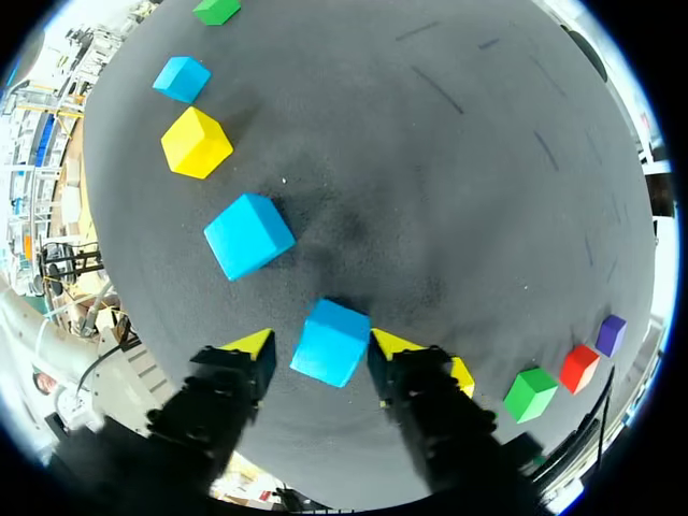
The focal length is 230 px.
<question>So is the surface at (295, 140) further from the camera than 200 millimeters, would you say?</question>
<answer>No.</answer>
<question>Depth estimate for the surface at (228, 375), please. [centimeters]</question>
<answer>Roughly 6.5 centimeters from the viewpoint.</answer>
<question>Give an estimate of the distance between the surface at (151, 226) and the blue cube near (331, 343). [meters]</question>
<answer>Close to 0.166 meters.</answer>
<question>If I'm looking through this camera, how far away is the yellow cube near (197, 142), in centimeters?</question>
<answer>9.7 centimeters or so.</answer>
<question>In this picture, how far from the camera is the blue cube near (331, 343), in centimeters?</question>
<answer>It's roughly 9.5 centimeters from the lens.</answer>
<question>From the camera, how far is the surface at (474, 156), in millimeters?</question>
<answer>The camera is 101 millimeters from the surface at (474, 156).</answer>
